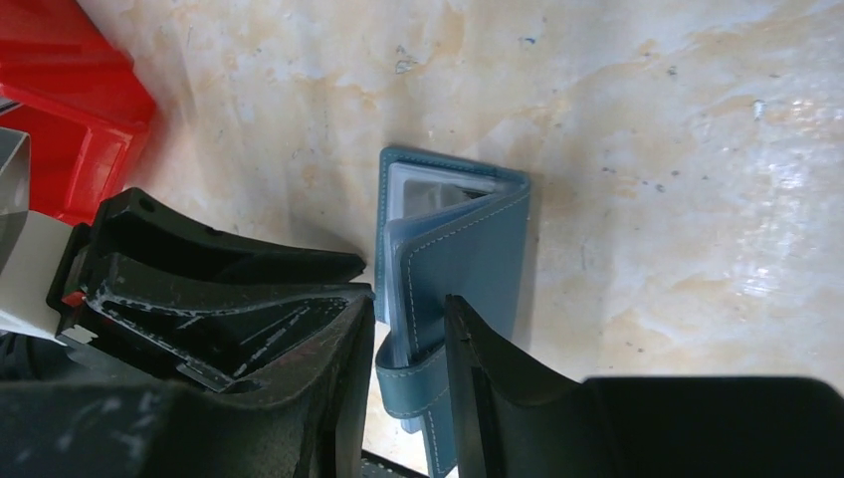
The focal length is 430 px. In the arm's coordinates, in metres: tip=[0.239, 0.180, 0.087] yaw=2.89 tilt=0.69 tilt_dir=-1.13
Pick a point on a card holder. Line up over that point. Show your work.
Card holder: pixel (444, 228)
Spot straight below the gripper: (410, 301)
Error right in the image ≈ 0.006 m
Error up in the image ≈ 0.023 m
Image right, in the arm's axes = (cos(yaw), sin(yaw)) = (cos(2.89), sin(2.89)) = (-0.969, 0.249)
Image up, in the arm's axes = (-sin(yaw), cos(yaw)) = (-0.249, -0.969)
Move = error right · image right + error up · image up = 0.006 · (-0.969, 0.249) + 0.023 · (-0.249, -0.969) = (-0.012, -0.021) m
Goal = tip + move = (0.239, 0.180) + (-0.012, -0.021) = (0.227, 0.159) m
Distance to move = √((-0.012)² + (-0.021)²) = 0.024 m
Lined up already (within 0.02 m)? 0.024 ≥ 0.02, so no
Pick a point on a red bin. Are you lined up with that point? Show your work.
Red bin: pixel (83, 114)
Spot straight below the gripper: (410, 301)
Error right in the image ≈ -0.222 m
Error up in the image ≈ 0.053 m
Image right, in the arm's axes = (cos(yaw), sin(yaw)) = (cos(2.89), sin(2.89)) = (-0.969, 0.249)
Image up, in the arm's axes = (-sin(yaw), cos(yaw)) = (-0.249, -0.969)
Move = error right · image right + error up · image up = -0.222 · (-0.969, 0.249) + 0.053 · (-0.249, -0.969) = (0.202, -0.107) m
Goal = tip + move = (0.239, 0.180) + (0.202, -0.107) = (0.441, 0.073) m
Distance to move = √(0.202² + (-0.107)²) = 0.229 m
Lined up (within 0.02 m)? 0.229 ≥ 0.02, so no
